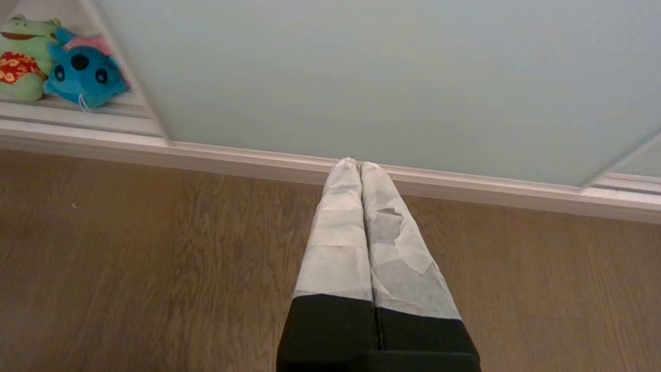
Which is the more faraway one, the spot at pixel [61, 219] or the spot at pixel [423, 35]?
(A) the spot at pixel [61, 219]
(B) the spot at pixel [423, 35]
(A) the spot at pixel [61, 219]
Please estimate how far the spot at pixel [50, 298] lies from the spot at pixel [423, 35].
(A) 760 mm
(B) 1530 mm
(A) 760 mm
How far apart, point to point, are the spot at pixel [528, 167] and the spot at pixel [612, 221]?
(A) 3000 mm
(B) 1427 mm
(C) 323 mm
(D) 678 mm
(C) 323 mm
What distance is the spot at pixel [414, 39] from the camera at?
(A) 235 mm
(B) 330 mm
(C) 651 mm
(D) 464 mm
(D) 464 mm
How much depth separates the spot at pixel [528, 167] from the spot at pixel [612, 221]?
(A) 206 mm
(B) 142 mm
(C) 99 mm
(B) 142 mm
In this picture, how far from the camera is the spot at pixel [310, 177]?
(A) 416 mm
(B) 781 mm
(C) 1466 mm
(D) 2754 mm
(B) 781 mm
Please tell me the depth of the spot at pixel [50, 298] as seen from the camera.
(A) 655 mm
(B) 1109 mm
(A) 655 mm
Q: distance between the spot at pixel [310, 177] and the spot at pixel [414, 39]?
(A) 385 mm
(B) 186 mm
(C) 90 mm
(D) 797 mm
(A) 385 mm
